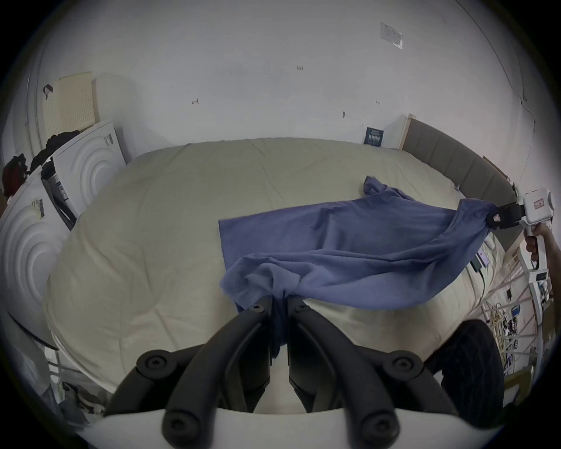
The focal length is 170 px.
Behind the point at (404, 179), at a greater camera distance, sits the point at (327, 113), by 31.1 cm.
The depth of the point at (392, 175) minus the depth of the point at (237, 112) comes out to -23.3 cm.
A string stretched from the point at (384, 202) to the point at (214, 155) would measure 70.7 cm.
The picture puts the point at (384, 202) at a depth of 42.7 cm.
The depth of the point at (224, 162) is 61.9 cm.
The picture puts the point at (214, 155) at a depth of 68.2 cm.
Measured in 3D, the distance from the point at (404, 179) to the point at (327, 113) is 67.7 cm.
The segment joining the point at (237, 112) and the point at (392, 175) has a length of 95.1 cm.
